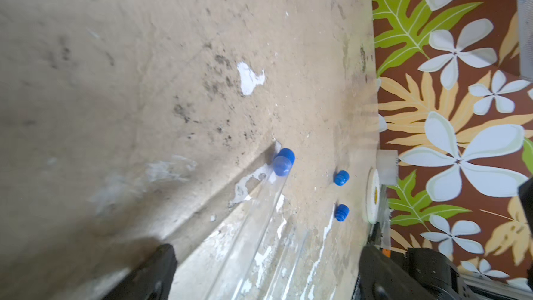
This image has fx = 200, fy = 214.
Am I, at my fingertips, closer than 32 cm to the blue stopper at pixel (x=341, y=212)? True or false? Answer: True.
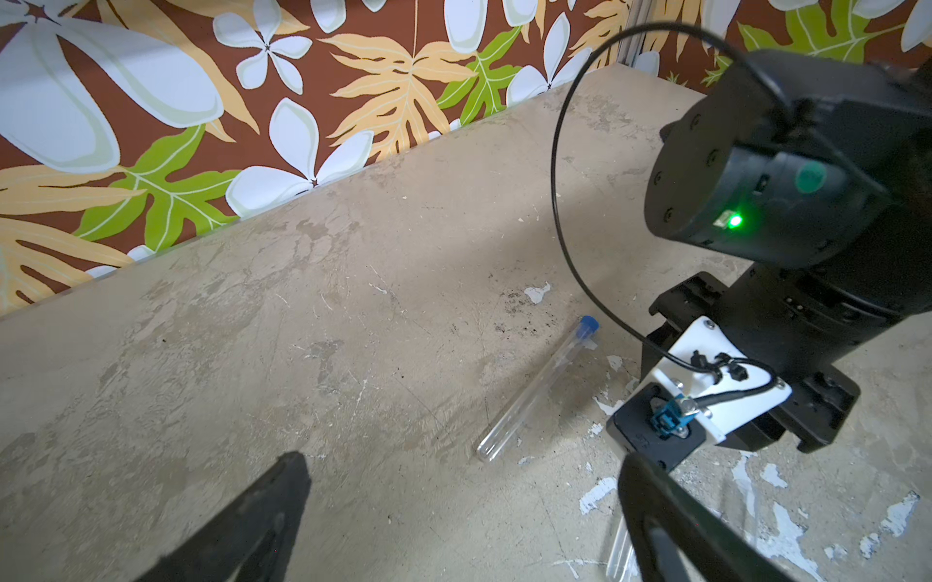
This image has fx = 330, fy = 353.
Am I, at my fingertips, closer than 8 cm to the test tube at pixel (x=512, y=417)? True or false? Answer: False.
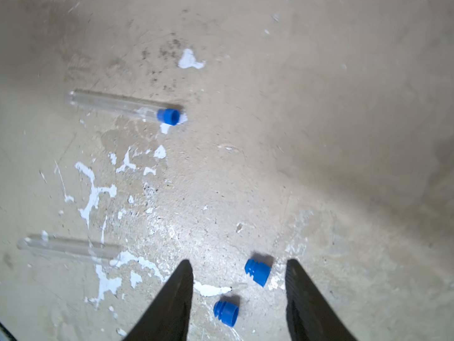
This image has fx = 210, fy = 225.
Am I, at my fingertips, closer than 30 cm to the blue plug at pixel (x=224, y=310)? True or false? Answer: True.
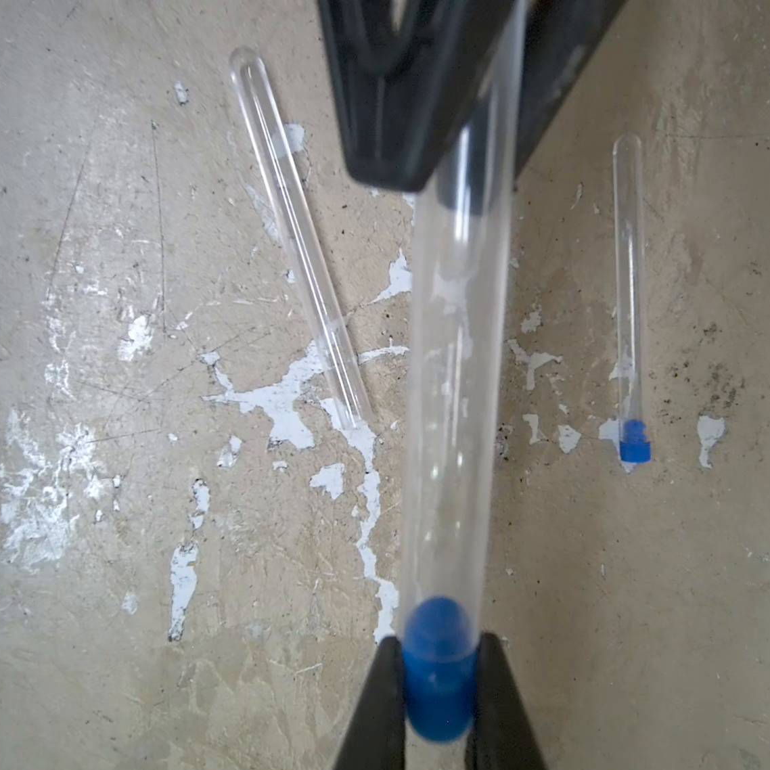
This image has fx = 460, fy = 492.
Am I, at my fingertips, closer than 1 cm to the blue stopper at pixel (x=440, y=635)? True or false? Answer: False.
